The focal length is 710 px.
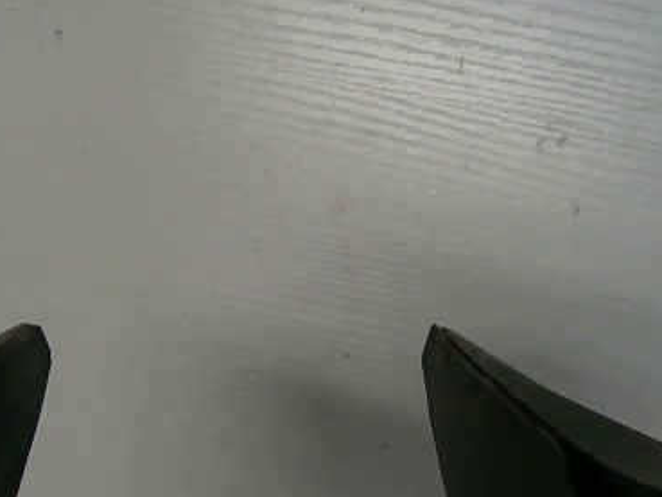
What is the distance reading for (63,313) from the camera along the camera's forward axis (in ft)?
0.90

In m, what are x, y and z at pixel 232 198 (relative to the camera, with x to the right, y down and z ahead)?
(-0.036, -0.018, 0.256)

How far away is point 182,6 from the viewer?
253 mm

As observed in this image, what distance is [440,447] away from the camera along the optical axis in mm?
140

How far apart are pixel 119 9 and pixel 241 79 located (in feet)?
0.18

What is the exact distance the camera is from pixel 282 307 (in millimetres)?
256

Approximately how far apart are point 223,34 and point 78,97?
0.06m

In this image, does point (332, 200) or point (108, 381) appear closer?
point (332, 200)

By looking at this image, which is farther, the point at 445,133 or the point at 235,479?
the point at 235,479

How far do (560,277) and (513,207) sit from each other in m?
0.03

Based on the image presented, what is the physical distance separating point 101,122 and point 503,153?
5.79 inches

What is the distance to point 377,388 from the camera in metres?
0.25

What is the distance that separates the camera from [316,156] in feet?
0.81

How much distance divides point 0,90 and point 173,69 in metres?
0.07

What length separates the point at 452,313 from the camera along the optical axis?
244 millimetres

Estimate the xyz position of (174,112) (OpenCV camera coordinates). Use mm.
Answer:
(-58, -50, 257)

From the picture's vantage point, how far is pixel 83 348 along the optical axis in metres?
0.27

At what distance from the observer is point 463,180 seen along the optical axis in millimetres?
240

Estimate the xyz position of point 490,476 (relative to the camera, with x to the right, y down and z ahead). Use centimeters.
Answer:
(2.5, 3.5, 11.0)

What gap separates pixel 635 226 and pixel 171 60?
169mm

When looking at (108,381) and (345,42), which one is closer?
(345,42)
